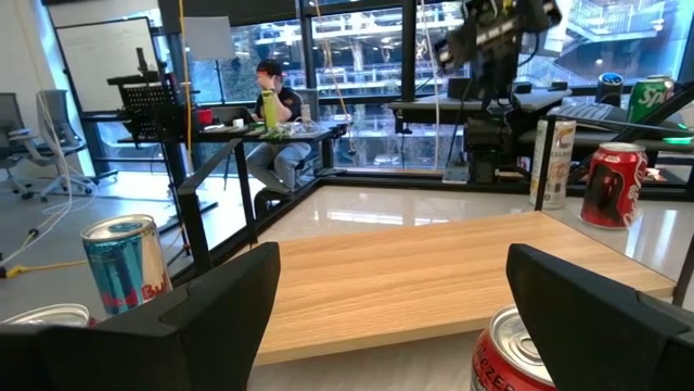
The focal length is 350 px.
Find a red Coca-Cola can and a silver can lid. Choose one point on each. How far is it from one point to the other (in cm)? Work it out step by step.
Red Coca-Cola can: pixel (620, 161), depth ≈ 49.5 cm
Silver can lid: pixel (512, 340), depth ≈ 16.2 cm
Offset in the image plane ≈ 33.2 cm
Depth offset = 49.5 - 16.2 = 33.3 cm
Distance = √(offset in the image plane² + depth offset²) = √(33.2² + 33.3²) = 47.0 cm
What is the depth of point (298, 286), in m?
0.35
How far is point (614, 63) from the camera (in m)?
2.58
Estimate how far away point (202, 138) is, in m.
2.30
